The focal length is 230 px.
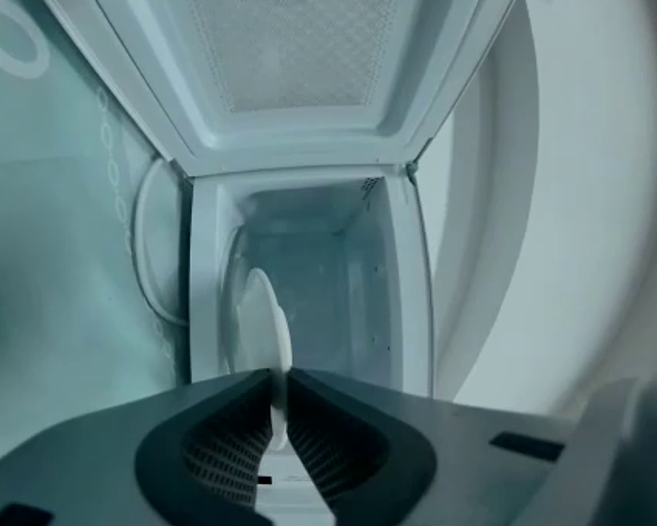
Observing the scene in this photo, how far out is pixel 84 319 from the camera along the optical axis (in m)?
0.087

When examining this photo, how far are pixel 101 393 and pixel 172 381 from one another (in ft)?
0.288

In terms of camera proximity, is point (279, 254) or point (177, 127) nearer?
point (177, 127)

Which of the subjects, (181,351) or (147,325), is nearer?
(147,325)

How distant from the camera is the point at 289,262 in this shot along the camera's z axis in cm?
47.6

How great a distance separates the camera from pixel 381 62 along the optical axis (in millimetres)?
126

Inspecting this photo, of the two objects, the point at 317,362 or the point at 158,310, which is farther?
the point at 317,362

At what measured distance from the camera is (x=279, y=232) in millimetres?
459

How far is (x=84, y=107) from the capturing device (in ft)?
0.251

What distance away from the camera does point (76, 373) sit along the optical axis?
0.075m

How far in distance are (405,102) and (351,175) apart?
93 millimetres

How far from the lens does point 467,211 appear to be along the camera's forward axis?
0.697m

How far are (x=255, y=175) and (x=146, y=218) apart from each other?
117mm

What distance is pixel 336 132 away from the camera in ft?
0.610

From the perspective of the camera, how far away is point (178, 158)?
17.3 cm

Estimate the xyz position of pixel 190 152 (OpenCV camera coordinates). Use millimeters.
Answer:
(-119, -100, 171)

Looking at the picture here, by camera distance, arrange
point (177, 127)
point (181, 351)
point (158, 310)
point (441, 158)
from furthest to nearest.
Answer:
point (441, 158) → point (181, 351) → point (158, 310) → point (177, 127)

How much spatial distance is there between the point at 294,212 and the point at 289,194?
112 mm

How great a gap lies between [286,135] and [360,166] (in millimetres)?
86

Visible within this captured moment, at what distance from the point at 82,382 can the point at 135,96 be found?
0.189m

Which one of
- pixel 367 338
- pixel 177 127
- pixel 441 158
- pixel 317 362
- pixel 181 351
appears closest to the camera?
pixel 177 127

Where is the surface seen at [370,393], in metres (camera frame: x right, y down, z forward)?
(0.016, 0.047, 0.080)

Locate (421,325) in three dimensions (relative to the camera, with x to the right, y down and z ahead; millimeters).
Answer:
(94, 62, 231)
